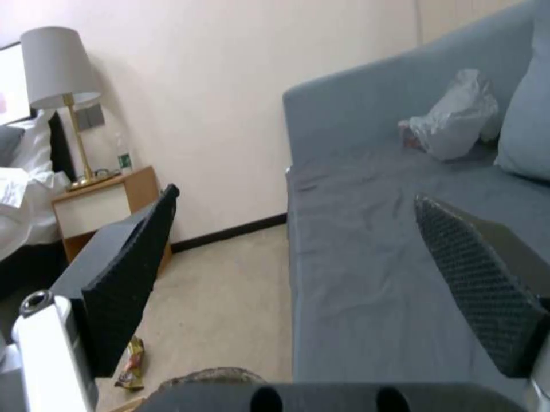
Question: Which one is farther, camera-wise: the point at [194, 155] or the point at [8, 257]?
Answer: The point at [194, 155]

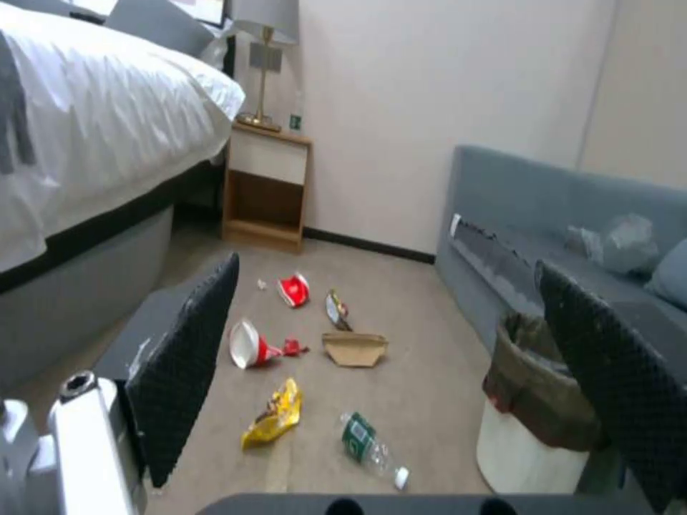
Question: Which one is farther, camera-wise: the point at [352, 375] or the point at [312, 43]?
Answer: The point at [312, 43]

